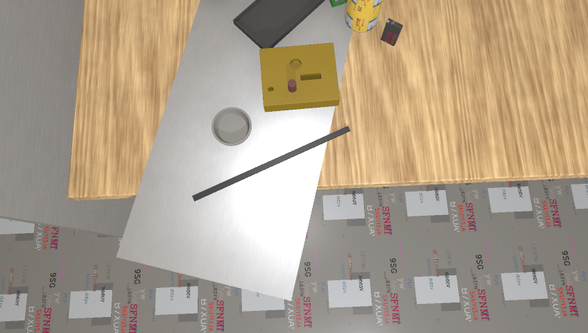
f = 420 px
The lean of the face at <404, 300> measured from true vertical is 90°.
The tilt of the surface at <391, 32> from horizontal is 90°.
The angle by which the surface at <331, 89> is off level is 0°.
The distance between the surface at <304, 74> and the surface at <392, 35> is 0.150m.
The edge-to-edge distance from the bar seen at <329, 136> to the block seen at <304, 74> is 0.036m.
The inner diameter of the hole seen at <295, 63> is 0.018m.
